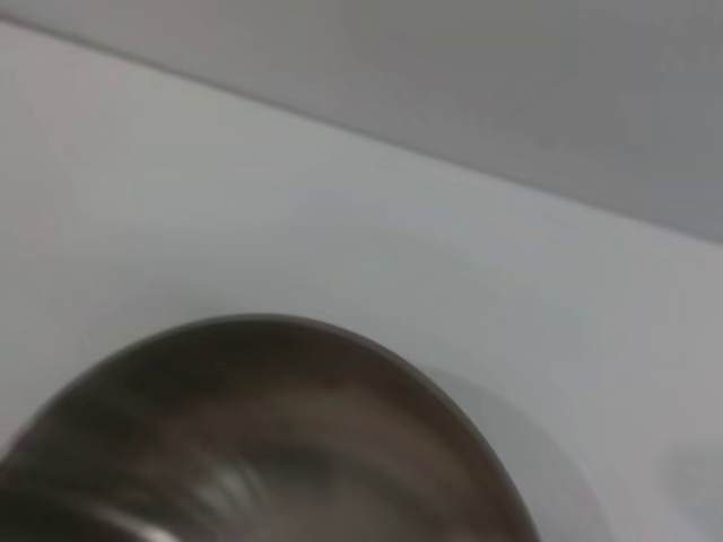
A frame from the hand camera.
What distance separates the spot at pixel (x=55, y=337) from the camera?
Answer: Around 345 mm.
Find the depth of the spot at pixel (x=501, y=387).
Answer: Around 334 mm.
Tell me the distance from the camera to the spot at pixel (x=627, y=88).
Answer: Around 321 mm.
